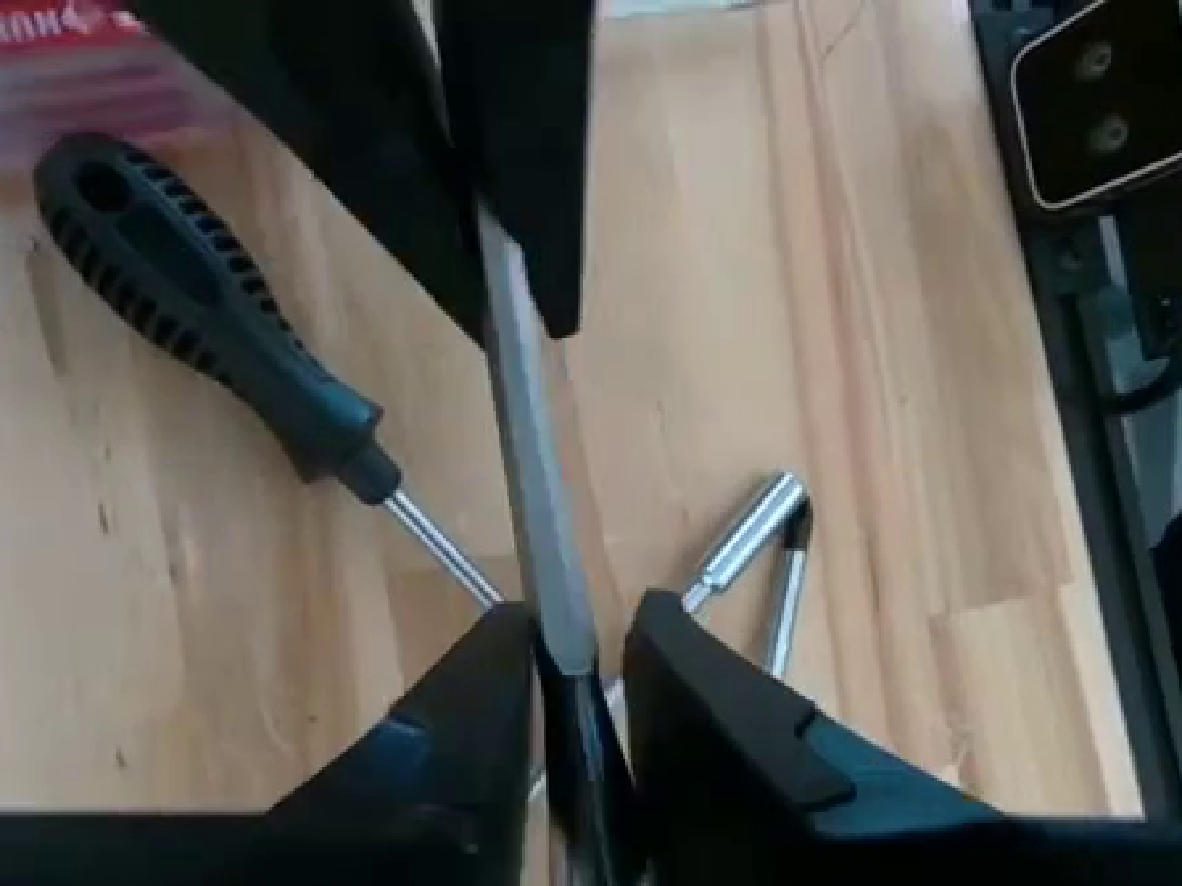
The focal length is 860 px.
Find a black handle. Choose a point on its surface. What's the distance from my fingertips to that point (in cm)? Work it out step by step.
Where the fingertips would meet: pixel (585, 632), depth ~ 11.0 cm
Black handle: pixel (156, 251), depth ~ 16.2 cm
Ahead = object depth - fingertip depth = 16.2 - 11.0 = 5.2 cm
Right of the fingertips ~ -7.7 cm
Down from the fingertips ~ -6.3 cm
Distance = sqrt(ahead**2 + right**2 + down**2) = sqrt(5.2**2 + (-7.7)**2 + (-6.3)**2) = 11.2 cm
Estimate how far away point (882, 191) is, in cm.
22.3
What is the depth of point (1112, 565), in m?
0.231
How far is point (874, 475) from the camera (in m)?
0.217
